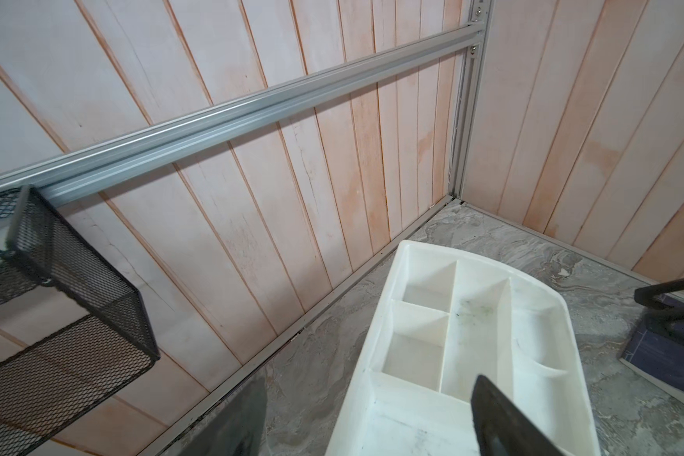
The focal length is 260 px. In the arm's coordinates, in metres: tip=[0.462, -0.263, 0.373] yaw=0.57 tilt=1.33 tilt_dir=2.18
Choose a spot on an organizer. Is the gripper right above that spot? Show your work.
Organizer: pixel (66, 373)
Spot straight below the gripper: below the image
Gap right in the image ≈ -0.276 m
Gap up in the image ≈ 0.060 m
Image right, in the arm's axes = (cos(yaw), sin(yaw)) = (cos(0.57), sin(0.57)) = (0.842, 0.540)
Image up, in the arm's axes = (-sin(yaw), cos(yaw)) = (-0.540, 0.842)
Move = gap right × image right + gap up × image up = -0.276 × (0.842, 0.540) + 0.060 × (-0.540, 0.842) = (-0.265, -0.099) m
Goal = tip + move = (0.462, -0.263) + (-0.265, -0.099) = (0.197, -0.362) m
Length of the move = √((-0.265)² + (-0.099)²) = 0.283 m
Lined up (within 0.02 m)? 0.283 ≥ 0.02, so no
